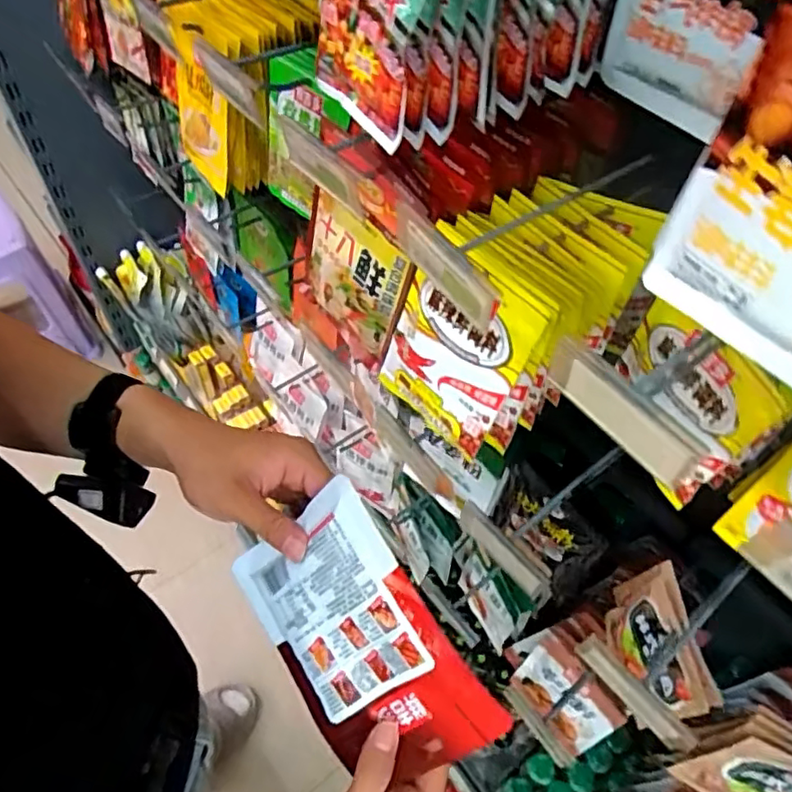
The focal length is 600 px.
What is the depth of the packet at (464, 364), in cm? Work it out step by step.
Opposite edges: (509, 287), (429, 425)
Physical size: about 12.8 cm
Apparent size = sqrt((509 - 429)^2 + (425 - 287)^2) = 160 px
Depth = focal length * physical size / apparent size = 600 * 12.8 / 160 = 48.0 cm
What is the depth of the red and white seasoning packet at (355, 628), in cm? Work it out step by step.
Opposite edges: (310, 502), (479, 750)
Physical size: about 19.1 cm
Apparent size = sqrt((479 - 310)^2 + (750 - 502)^2) = 300 px
Depth = focal length * physical size / apparent size = 600 * 19.1 / 300 = 38.2 cm
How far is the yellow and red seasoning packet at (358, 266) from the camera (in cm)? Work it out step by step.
Opposite edges: (317, 190), (372, 362)
Physical size: about 18.2 cm
Apparent size = sqrt((372 - 317)^2 + (362 - 190)^2) = 181 px
Depth = focal length * physical size / apparent size = 600 * 18.2 / 181 = 60.3 cm
